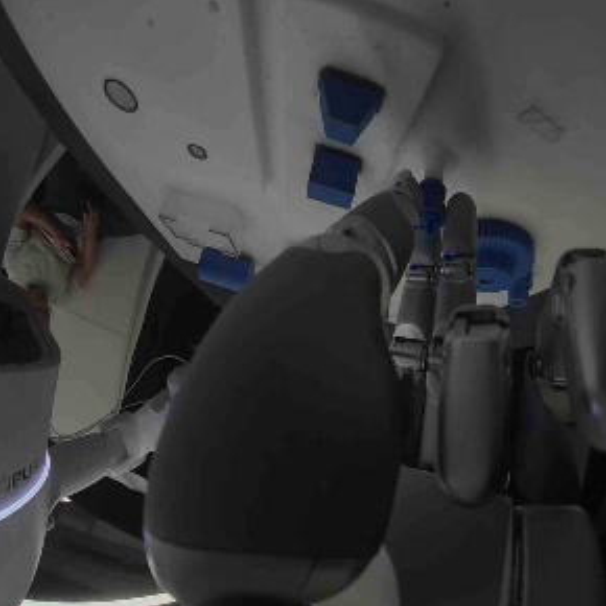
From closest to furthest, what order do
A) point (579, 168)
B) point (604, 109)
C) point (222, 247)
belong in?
point (604, 109) → point (579, 168) → point (222, 247)

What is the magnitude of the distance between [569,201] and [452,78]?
84mm

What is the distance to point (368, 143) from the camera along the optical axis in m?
0.11

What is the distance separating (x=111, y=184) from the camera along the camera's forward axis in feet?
0.90

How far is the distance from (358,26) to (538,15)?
55mm

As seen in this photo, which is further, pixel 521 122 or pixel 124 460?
pixel 124 460

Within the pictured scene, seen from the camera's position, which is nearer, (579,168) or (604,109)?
(604,109)

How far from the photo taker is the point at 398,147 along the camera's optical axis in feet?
0.36

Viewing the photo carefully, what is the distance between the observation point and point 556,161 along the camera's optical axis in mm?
85

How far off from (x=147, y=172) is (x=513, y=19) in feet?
0.79

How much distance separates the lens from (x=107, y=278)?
175.8cm

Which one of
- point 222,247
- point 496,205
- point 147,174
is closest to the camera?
point 496,205

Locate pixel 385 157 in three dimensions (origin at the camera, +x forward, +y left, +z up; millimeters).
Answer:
(118, -35, 52)

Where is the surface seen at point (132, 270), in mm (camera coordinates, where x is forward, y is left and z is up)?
(1771, 1142, 165)

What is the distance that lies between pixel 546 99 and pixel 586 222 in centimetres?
7.8

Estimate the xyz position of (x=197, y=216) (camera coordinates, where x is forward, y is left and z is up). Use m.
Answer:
(0.226, 0.087, 0.055)

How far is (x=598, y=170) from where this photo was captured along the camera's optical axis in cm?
7.5

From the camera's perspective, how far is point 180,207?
0.746 feet

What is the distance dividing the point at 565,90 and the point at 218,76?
0.441ft

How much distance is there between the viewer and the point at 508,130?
87mm

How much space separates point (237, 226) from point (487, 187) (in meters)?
0.19

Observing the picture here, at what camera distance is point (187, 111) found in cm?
13.0

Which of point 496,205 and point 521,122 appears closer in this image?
point 521,122
